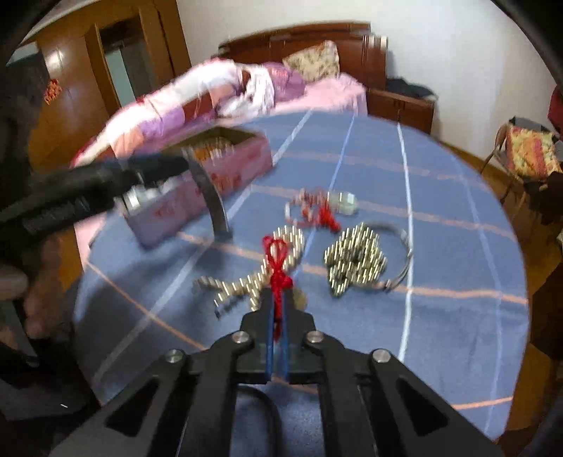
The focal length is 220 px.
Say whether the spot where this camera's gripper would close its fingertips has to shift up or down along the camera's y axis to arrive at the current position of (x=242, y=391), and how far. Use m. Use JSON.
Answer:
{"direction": "down", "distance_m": 0.056}

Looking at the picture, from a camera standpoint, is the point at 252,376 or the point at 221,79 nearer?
the point at 252,376

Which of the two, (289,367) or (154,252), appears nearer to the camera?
(289,367)

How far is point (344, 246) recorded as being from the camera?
16.4 centimetres

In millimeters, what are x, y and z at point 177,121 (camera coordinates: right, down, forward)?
(-451, -557, 824)

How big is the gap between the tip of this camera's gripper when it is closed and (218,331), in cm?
5.2

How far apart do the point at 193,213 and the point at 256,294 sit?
0.130 meters

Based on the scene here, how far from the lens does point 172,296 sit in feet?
0.542

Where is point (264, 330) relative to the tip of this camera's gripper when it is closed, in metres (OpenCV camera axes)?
(-0.005, 0.000, -0.047)

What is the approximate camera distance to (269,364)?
6.6cm

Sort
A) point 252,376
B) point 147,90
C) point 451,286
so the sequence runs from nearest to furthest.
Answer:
point 252,376
point 451,286
point 147,90

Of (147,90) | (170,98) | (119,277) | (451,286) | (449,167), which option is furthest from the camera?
(147,90)

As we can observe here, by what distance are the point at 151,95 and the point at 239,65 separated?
524mm

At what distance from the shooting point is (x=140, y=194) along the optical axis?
0.833 ft

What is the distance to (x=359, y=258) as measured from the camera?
0.512 feet

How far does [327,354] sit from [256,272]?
0.375 feet

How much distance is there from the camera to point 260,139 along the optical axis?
0.798ft

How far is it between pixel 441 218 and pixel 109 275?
1.183 ft

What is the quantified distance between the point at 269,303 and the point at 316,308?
57 mm

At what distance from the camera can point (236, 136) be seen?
0.310 metres

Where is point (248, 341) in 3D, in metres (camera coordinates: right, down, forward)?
(-0.009, 0.037, 0.073)

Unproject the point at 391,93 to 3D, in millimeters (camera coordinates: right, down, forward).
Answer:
(854, -1070, 1126)

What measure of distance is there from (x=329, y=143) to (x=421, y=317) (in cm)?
27.2

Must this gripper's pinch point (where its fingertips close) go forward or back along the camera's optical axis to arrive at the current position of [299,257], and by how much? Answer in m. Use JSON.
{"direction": "forward", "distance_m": 0.048}

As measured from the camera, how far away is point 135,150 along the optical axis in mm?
773

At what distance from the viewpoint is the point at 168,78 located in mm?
2047

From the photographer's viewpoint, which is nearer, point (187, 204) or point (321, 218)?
point (321, 218)
